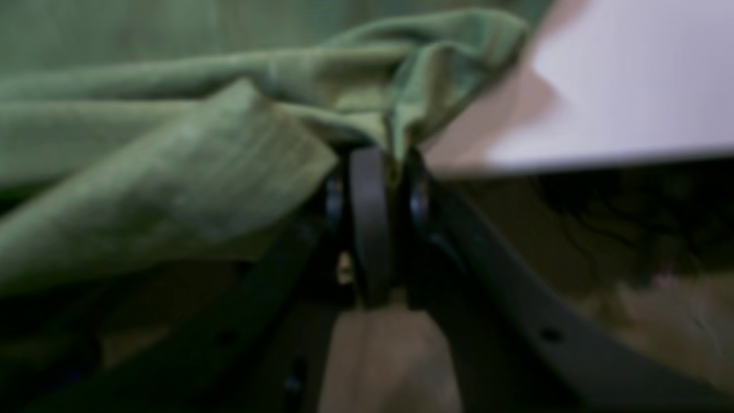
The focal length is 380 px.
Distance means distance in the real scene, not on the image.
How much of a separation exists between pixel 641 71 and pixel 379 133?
0.299 feet

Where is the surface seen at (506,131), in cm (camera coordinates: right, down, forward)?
(4.4, -2.4, 11.8)

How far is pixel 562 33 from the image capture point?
0.12m

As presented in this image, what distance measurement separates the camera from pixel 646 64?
120 mm

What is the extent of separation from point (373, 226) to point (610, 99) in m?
0.10

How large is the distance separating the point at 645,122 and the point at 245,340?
0.462 ft

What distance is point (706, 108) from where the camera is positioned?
12.4 cm

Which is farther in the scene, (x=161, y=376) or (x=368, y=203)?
(x=368, y=203)

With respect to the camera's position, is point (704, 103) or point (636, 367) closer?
point (636, 367)

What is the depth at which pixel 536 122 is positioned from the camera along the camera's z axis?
120 mm

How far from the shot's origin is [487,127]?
11.7 centimetres

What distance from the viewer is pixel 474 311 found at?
0.07 meters

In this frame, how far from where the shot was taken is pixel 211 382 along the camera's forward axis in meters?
0.05

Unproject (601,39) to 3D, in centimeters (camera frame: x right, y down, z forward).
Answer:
(7.6, -5.4, 11.8)

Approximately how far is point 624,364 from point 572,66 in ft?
0.33

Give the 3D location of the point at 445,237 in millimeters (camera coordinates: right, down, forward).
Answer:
(17, 7, 83)

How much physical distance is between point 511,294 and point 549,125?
0.08m

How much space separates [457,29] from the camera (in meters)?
0.12

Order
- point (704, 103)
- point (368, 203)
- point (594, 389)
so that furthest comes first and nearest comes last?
point (704, 103) → point (368, 203) → point (594, 389)

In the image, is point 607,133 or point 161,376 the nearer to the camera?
point 161,376

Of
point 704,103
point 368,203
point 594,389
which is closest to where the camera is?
point 594,389

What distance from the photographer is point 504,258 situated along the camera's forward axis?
0.07 metres
